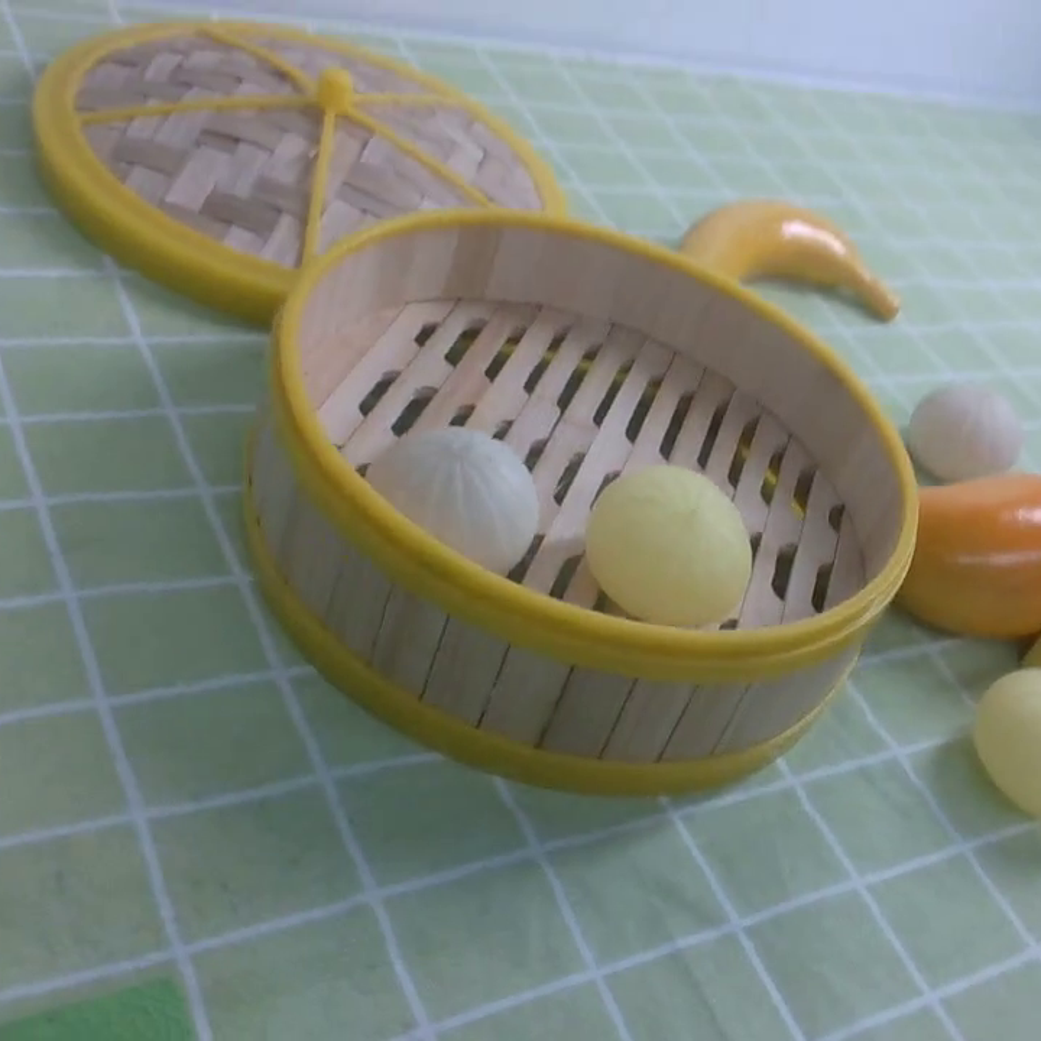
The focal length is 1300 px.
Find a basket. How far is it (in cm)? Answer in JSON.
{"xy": [525, 327], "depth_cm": 50.0}
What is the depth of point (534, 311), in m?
0.507
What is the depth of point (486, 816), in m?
0.366
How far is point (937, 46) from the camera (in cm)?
90.7
